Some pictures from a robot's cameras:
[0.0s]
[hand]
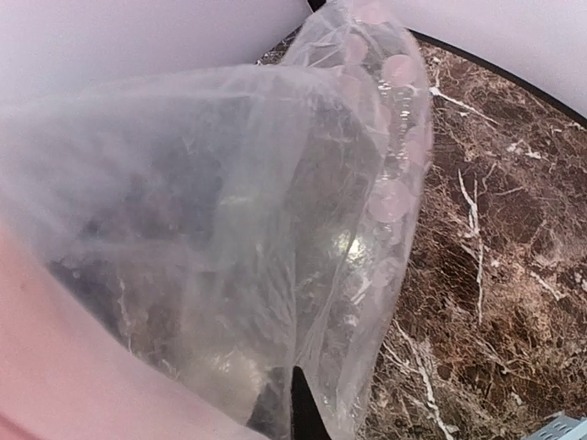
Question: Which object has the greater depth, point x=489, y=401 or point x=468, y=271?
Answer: point x=468, y=271

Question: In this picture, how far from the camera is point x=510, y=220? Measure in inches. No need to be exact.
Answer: 11

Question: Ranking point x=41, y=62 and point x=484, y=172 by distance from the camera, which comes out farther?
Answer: point x=41, y=62

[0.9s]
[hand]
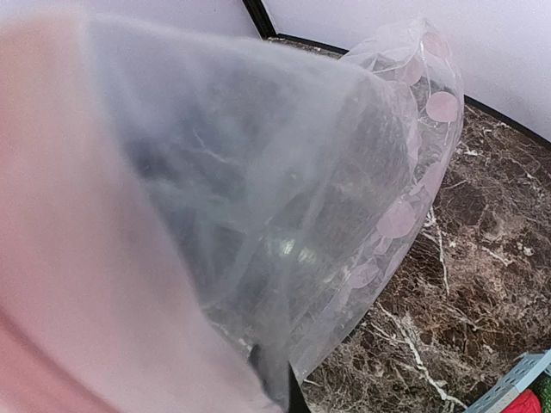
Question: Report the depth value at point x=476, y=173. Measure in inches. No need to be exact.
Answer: 13

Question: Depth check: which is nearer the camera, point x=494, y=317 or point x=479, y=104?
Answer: point x=494, y=317

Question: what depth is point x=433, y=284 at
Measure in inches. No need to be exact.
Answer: 12

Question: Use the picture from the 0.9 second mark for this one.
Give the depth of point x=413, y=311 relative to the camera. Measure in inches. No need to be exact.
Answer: 12

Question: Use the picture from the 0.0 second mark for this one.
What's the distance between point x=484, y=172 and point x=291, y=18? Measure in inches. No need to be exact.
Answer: 22

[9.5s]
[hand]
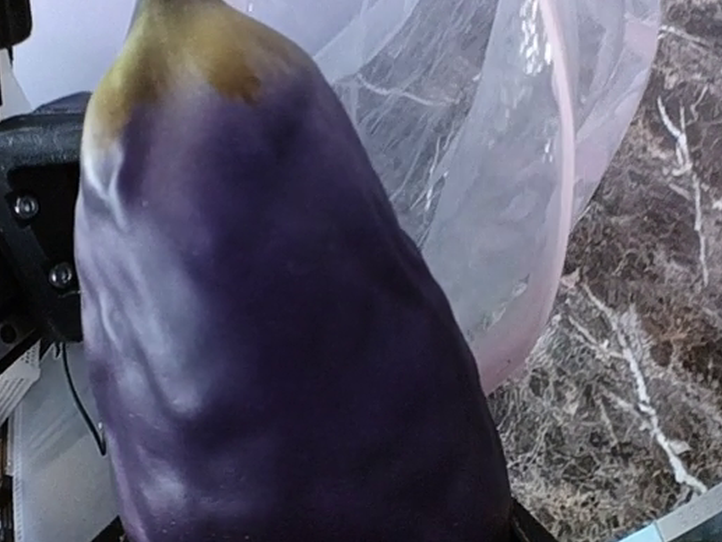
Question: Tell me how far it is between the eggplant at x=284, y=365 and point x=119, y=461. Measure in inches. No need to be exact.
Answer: 1

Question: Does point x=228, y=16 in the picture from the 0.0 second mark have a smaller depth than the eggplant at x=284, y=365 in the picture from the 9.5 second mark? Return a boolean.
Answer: False

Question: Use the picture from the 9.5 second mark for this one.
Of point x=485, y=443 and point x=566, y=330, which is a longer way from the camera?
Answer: point x=566, y=330

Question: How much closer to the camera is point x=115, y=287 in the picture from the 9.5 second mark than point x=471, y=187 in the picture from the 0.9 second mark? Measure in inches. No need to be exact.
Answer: 11

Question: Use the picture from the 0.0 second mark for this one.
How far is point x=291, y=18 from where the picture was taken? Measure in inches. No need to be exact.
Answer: 24

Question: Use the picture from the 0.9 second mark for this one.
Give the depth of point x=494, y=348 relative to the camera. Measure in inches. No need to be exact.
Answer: 10

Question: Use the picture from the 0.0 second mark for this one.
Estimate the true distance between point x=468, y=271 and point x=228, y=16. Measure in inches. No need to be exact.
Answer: 24

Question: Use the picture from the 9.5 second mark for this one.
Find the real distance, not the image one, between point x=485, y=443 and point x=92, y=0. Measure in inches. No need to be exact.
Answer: 27

